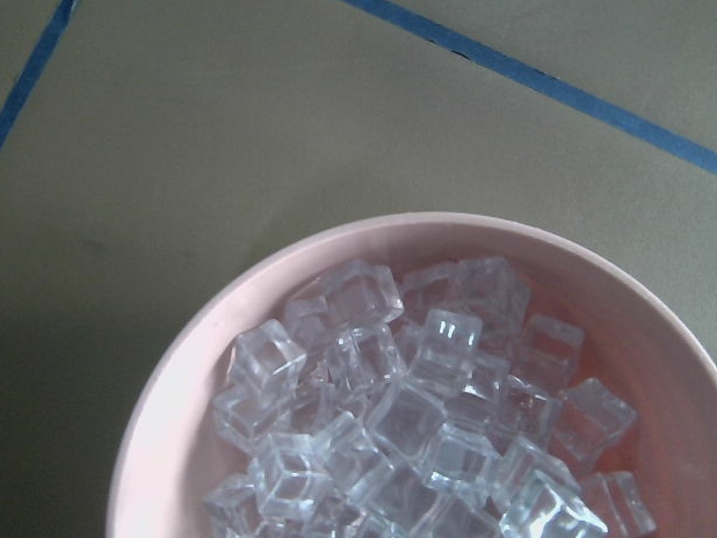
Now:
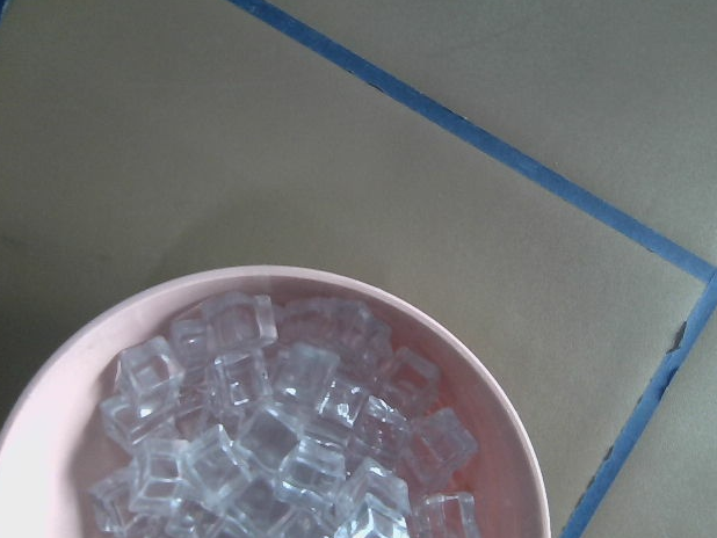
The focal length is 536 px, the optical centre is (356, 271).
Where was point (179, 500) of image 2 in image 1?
[309, 501]
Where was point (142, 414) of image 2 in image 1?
[263, 405]
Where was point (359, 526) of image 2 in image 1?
[534, 510]
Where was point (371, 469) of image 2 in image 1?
[528, 446]
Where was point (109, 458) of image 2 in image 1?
[221, 463]
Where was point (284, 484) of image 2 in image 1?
[430, 471]
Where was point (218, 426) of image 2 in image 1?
[347, 413]
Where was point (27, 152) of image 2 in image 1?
[103, 151]
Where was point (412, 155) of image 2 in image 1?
[506, 121]
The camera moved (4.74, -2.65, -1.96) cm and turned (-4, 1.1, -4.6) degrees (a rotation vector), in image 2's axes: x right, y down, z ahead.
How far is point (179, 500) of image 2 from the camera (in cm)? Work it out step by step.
Match in image 1: (309, 501)
Lens distortion: small
Corrected for the turn = (309, 501) rotated by (4, -1.1, 4.6) degrees = (284, 454)
Shift in x = 284 - 179 = 105 px
Pixels from centre = 284 - 356 = -72 px
Depth = (focal length * move right - pixels from centre * move ahead) / shift = (536 * 4.74 - (-72) * (-1.96)) / 105 = (2540.64 - 141.12) / 105 = 2399.52 / 105 = 22.9 cm
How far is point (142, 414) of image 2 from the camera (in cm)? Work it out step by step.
Match in image 1: (263, 405)
Lens distortion: small
Corrected for the turn = (263, 405) rotated by (4, -1.1, 4.6) degrees = (245, 358)
Shift in x = 245 - 142 = 103 px
Pixels from centre = 245 - 356 = -111 px
Depth = (focal length * move right - pixels from centre * move ahead) / shift = (536 * 4.74 - (-111) * (-1.96)) / 103 = (2540.64 - 217.56) / 103 = 2323.08 / 103 = 22.6 cm
